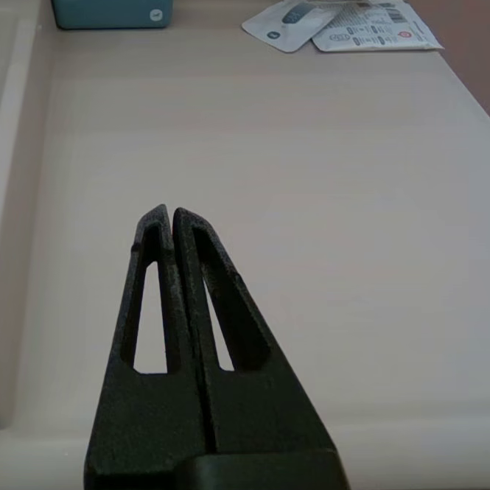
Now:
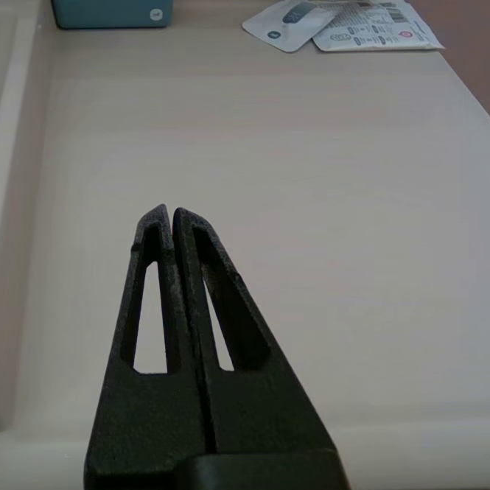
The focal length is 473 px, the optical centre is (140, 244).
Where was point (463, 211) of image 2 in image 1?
[462, 211]
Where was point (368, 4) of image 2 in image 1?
[368, 5]
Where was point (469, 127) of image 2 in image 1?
[467, 127]
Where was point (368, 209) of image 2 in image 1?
[367, 209]
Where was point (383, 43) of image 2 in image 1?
[382, 43]
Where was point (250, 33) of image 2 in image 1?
[249, 33]
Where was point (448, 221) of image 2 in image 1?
[447, 220]
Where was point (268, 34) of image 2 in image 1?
[267, 34]
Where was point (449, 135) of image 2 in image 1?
[448, 135]
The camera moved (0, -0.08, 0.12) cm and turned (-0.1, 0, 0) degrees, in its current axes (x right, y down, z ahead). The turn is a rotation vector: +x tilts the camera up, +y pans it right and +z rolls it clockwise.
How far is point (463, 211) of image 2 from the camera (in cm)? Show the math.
In image 1: (462, 211)
Lens distortion: small
Without the rotation = (462, 211) rotated by (0.1, 0, 0) degrees = (462, 210)
Parallax in x = 462 − 463 = -1 px, too small to triangulate
Depth by eye ≈ 33.2 cm
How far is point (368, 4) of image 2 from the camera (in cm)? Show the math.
In image 1: (368, 5)
Lens distortion: small
Without the rotation = (368, 5) rotated by (0.1, 0, 0) degrees = (368, 4)
Parallax in x = 368 − 368 = 0 px, too small to triangulate
Depth by eye ≈ 48.9 cm
